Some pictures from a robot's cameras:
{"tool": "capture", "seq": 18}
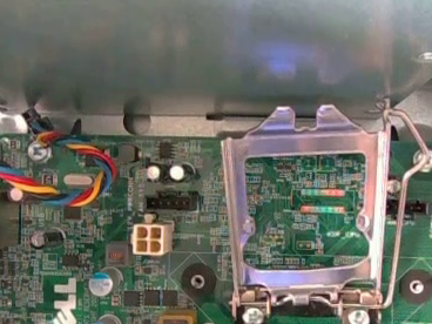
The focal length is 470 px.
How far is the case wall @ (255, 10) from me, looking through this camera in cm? 7.2cm.
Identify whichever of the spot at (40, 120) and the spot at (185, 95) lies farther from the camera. The spot at (40, 120).
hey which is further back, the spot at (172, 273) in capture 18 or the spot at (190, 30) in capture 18 The spot at (172, 273) in capture 18.
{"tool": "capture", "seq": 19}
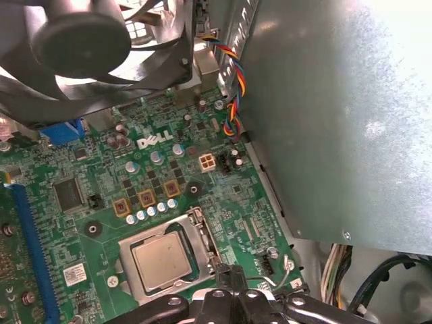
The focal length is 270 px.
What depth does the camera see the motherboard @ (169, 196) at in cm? 18.8cm.
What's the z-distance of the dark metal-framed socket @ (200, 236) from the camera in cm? 18.4cm.
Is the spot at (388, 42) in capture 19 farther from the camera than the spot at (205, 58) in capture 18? Nope.
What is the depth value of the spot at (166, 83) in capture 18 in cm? 12.5cm.
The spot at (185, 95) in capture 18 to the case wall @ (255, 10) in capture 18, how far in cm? 6.7cm.
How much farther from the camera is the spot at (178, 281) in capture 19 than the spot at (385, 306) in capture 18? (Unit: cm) 3.1cm.
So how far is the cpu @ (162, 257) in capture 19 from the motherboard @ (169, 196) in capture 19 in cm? 4.1cm.
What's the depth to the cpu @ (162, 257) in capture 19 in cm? 17.9cm.
